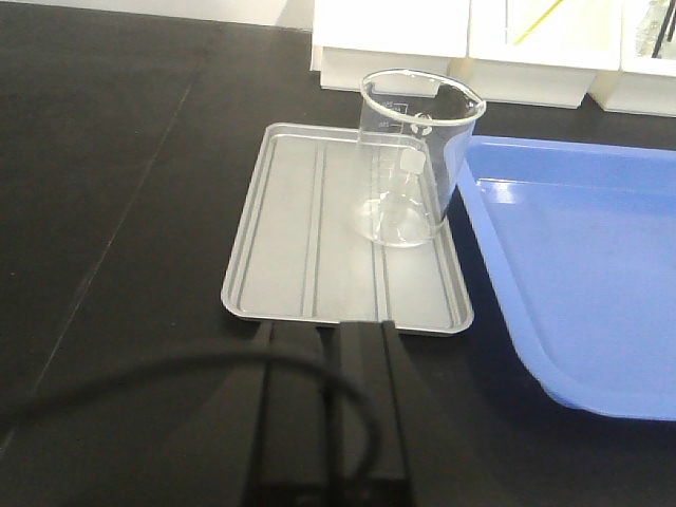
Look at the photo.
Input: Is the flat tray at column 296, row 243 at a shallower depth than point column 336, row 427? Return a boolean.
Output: false
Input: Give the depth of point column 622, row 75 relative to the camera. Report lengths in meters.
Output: Somewhere near 0.549 meters.
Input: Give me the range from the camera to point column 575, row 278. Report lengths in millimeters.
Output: 345 millimeters, roughly.
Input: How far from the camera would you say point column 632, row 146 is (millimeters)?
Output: Depth: 521 millimeters.
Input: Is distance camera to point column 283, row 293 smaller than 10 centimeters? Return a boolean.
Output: false
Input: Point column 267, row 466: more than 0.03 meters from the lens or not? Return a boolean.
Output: true
